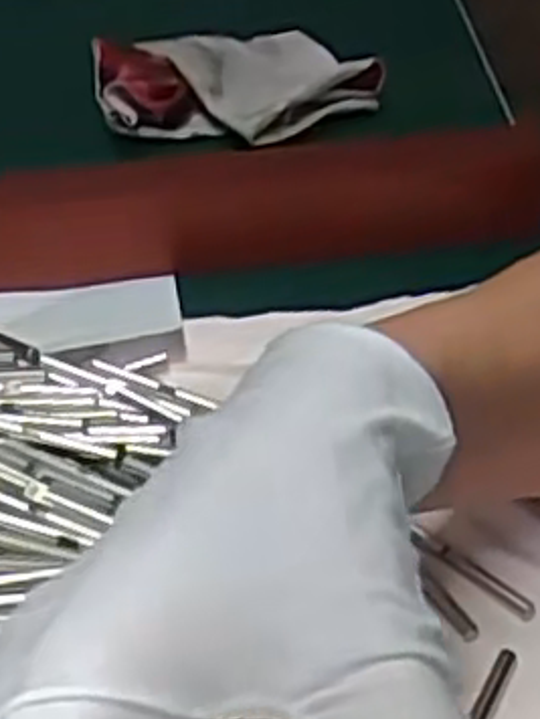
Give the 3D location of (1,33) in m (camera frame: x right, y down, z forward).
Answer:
(-0.136, -0.165, 0.607)

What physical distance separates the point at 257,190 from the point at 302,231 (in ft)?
0.078

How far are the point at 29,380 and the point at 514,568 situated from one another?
0.159 metres

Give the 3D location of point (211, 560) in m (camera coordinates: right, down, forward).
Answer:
(-0.010, 0.035, 0.221)

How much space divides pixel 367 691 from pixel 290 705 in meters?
0.014

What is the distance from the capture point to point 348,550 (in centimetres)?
22.5

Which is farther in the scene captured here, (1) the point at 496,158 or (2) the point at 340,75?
(2) the point at 340,75

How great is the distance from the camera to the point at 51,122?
0.638 m

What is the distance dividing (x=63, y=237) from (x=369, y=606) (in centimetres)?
25.8

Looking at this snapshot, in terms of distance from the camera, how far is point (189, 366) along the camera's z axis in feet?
1.348

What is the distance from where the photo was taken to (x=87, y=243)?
1.462 feet

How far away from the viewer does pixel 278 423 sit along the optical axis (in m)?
0.243

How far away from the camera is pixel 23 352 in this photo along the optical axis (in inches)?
15.85

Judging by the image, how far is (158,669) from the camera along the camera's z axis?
8.24 inches

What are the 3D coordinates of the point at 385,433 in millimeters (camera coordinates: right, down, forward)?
(23, 14, 248)

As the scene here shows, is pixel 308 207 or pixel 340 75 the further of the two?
pixel 340 75

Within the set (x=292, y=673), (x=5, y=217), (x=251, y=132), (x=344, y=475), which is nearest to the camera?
(x=292, y=673)

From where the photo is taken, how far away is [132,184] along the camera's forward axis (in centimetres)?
44.5

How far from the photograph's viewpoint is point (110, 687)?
0.206 meters

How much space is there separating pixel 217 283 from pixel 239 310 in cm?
2.2

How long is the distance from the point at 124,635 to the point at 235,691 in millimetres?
21

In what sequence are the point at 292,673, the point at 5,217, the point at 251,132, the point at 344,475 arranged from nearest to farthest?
the point at 292,673, the point at 344,475, the point at 5,217, the point at 251,132

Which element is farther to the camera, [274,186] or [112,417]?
[274,186]
